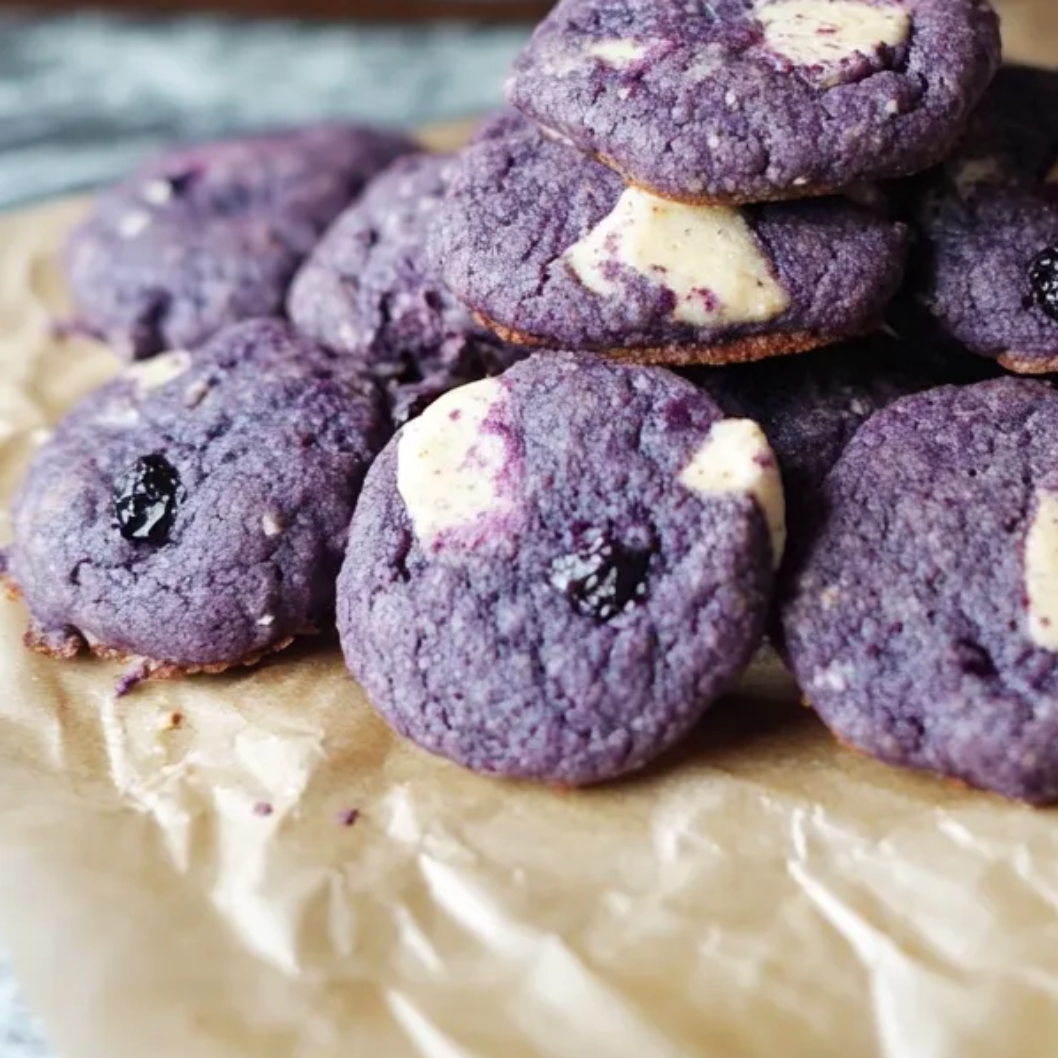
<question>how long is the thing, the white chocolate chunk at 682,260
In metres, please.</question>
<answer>0.025</answer>
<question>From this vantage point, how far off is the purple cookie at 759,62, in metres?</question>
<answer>0.385</answer>
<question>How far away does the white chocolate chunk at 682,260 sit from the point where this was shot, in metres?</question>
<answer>0.384</answer>
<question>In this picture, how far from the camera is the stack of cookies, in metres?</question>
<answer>0.399</answer>
